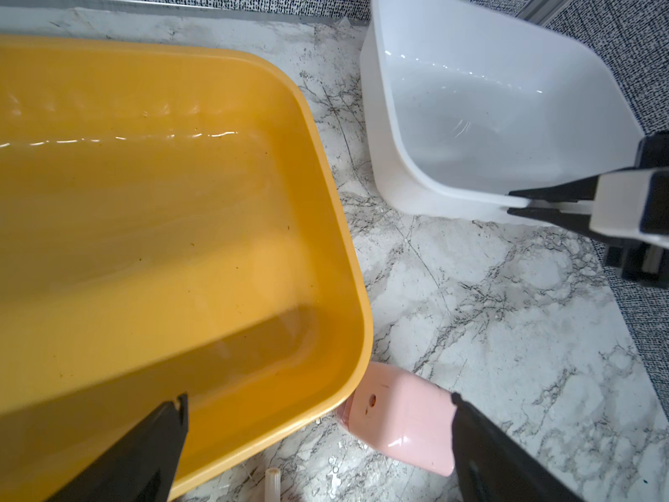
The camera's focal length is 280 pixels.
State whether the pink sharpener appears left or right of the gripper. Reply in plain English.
right

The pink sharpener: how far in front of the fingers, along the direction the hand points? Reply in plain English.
Still 5.9cm.

